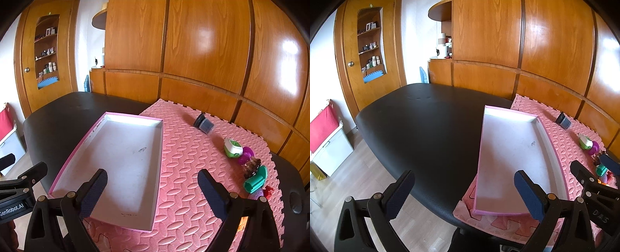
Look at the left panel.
Relative to the toys at (x=249, y=166), how far back does the jar at (x=204, y=124) sit? Measure in m. Roughly is fine. Just the number.
0.14
Relative to the mat at (x=190, y=158), how far back does the spot at (x=76, y=71) sit? Measure in m. Roughly is fine. Just the number.
1.13
Relative to the spot at (x=191, y=199), how far back does the tray at (x=124, y=155) sit? Measure in m. Roughly is fine. Just the number.
0.07
Relative to the spot at (x=167, y=231), how far back does the spot at (x=88, y=118) sit? Measure in m. Roughly is fine. Just the number.
0.31
Relative to the spot at (x=77, y=201), how far back does the spot at (x=168, y=54) sit? Measure in m. Roughly is fine. Just the number.
0.38
Could you check if the spot at (x=218, y=116) is closer to the camera than 0.9 meters?
Yes
how far the tray at (x=124, y=155) from the spot at (x=218, y=116)
Measure in m. Roughly is fine. Just the number.
0.45
If you stretched a string from the jar at (x=204, y=124) straight to the spot at (x=167, y=231), how long would it be? Measure in m. Roughly is fine. Just the number.
0.32
